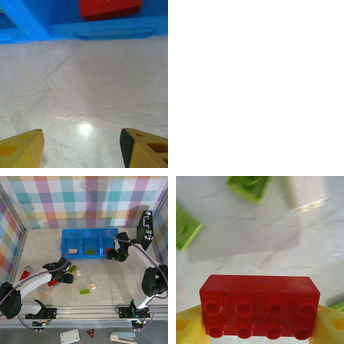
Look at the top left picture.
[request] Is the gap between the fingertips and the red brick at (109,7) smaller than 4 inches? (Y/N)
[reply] N
